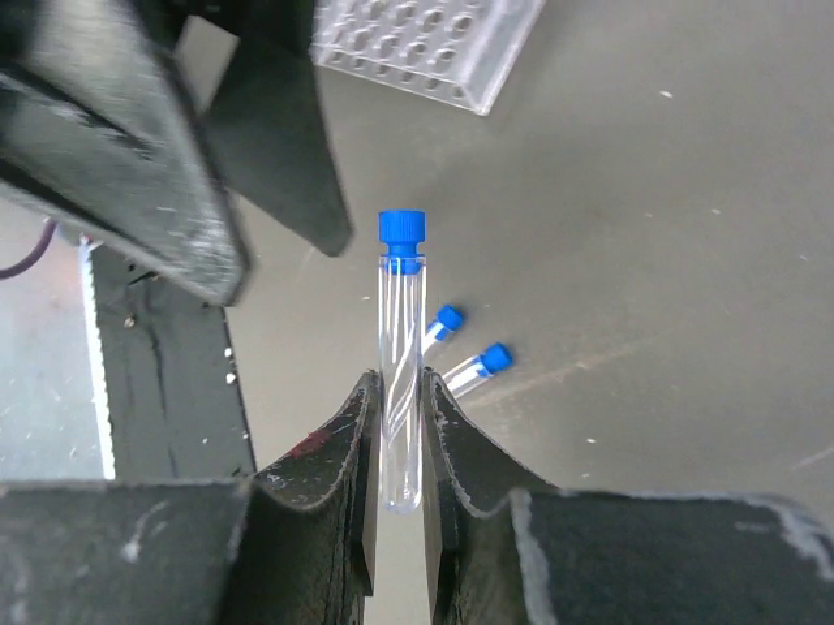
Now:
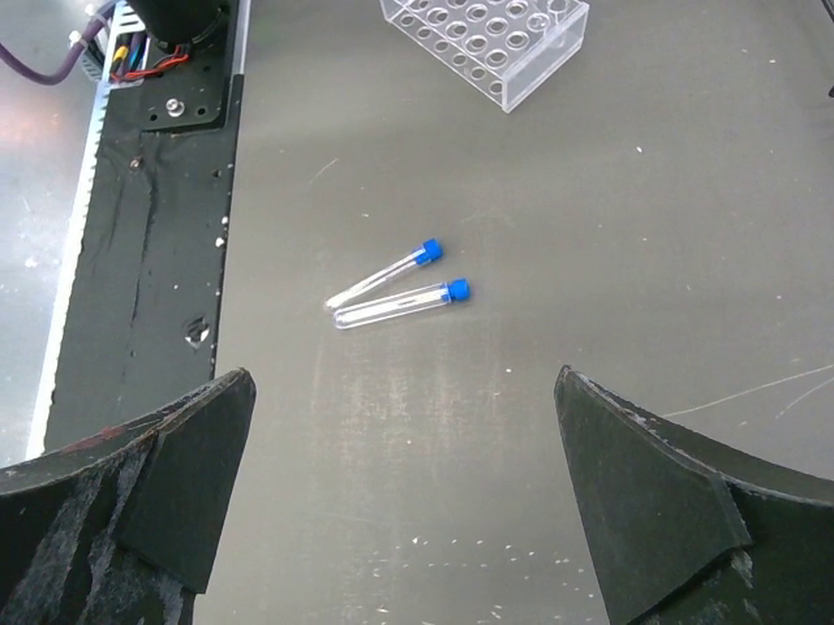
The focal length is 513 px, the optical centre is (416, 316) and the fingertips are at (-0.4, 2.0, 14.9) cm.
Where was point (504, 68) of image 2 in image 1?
[458, 67]
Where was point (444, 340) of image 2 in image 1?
[501, 422]
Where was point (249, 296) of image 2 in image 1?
[277, 426]
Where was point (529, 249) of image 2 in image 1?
[567, 276]
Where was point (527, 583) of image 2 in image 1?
out of view
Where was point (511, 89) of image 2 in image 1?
[477, 86]
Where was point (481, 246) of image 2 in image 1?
[507, 292]
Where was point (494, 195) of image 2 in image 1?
[502, 223]
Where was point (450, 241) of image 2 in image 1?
[468, 299]
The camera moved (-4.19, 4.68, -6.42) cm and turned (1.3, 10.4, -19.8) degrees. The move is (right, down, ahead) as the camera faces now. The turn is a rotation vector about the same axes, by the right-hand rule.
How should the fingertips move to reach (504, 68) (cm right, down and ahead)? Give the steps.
Match in image 1: (458, 67)
Lens distortion: small
Without the rotation = (458, 67) rotated by (-1.3, -10.4, 19.8) degrees = (445, 97)
Disparity in x = 445 - 504 = -59 px
Pixels from centre = 445 - 416 = 29 px
Depth = (focal length * move right - pixels from centre * move ahead) / disparity = (513 * (-4.19) - 29 * (-6.42)) / (-59) = (-2149.47 - (-186.18)) / (-59) = -1963.29 / (-59) = 33.3 cm
Right of the camera: about 5.8 cm
Down from the camera: about -16.3 cm
From the fingertips = (right, down, depth) - fingertips = (5.8, -16.3, 33.3) - (-0.4, 2.0, 14.9) = (6.2, -18.3, 18.4) cm
Would closing now pinch that exact spot? no
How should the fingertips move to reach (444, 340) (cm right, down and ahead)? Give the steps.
Match in image 1: (501, 422)
Lens distortion: small
Without the rotation = (501, 422) rotated by (-1.3, -10.4, 19.8) degrees = (366, 440)
Disparity in y = 440 - 340 = 100 px
Pixels from centre = 440 - 316 = 124 px
Depth = (focal length * move down - pixels from centre * move ahead) / disparity = (513 * 4.68 - 124 * (-6.42)) / 100 = (2400.84 - (-796.08)) / 100 = 3196.92 / 100 = 32.0 cm
Right of the camera = (x - centre x) * depth / focal length = (444 - 416) * 32.0 / 513 = 1.7 cm
Down from the camera = (y - centre y) * depth / focal length = (340 - 316) * 32.0 / 513 = 1.5 cm
From the fingertips = (right, down, depth) - fingertips = (1.7, 1.5, 32.0) - (-0.4, 2.0, 14.9) = (2.1, -0.5, 17.1) cm
Would closing now pinch that exact spot? no
